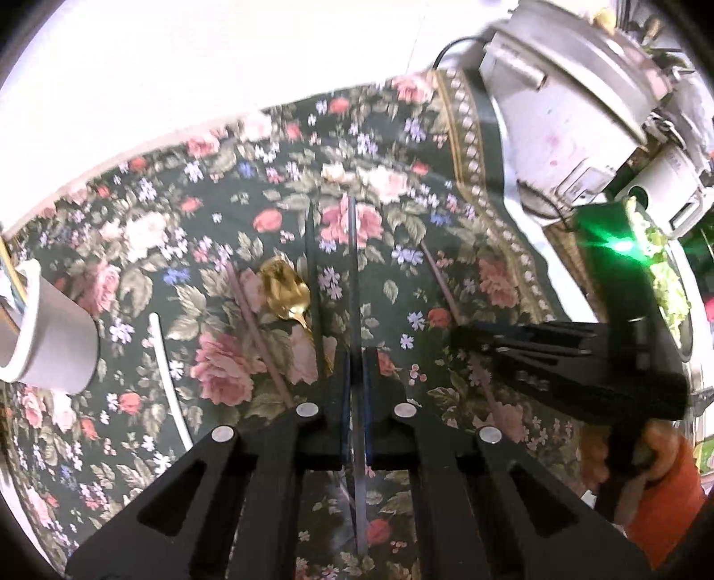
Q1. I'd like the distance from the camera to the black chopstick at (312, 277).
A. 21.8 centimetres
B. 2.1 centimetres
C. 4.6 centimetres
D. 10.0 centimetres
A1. A

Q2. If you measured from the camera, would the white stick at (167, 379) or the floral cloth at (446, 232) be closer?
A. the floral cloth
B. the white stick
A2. B

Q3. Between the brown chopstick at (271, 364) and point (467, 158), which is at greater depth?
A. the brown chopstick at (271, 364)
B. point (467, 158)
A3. B

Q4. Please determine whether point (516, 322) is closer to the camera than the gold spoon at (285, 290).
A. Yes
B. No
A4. B

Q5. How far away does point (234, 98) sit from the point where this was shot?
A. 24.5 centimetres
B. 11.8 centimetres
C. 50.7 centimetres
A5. A

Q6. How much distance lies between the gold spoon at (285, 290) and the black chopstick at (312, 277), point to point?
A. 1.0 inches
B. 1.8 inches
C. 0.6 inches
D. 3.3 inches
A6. A

